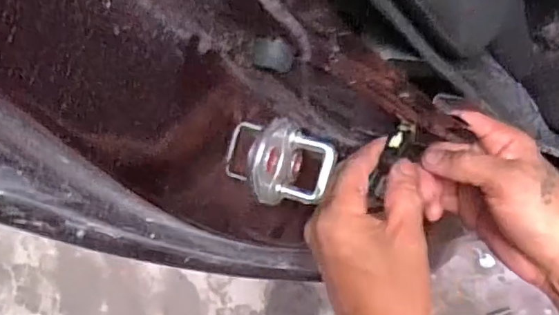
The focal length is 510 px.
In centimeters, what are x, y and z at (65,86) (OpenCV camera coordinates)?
(-6.6, -2.2, 15.8)

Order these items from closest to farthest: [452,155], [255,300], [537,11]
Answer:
1. [452,155]
2. [537,11]
3. [255,300]

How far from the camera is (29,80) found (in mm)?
148

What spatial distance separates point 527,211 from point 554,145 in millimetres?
284

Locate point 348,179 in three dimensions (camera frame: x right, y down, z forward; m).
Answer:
(0.045, 0.014, 0.336)

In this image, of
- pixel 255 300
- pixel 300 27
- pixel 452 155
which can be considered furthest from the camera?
pixel 255 300

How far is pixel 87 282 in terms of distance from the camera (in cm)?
115.8

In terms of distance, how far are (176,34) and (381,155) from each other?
21.2cm

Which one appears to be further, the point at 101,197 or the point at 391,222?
the point at 391,222

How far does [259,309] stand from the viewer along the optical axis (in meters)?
1.10

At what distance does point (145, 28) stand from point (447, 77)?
0.587 ft

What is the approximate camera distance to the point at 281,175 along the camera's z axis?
0.973ft

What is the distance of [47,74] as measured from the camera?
5.96 inches

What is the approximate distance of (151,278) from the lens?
113.7 centimetres

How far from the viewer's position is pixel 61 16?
0.494ft

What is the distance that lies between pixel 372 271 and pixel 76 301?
1028 mm

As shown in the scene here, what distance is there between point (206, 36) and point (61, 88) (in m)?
0.07

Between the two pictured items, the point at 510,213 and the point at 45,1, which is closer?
the point at 45,1

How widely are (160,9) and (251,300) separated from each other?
98.5 cm

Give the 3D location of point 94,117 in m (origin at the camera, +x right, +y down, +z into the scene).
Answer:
(-0.062, -0.013, 0.171)

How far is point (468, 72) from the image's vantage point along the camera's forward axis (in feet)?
1.02

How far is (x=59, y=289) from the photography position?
1.16 meters

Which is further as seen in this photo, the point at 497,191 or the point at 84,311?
the point at 84,311
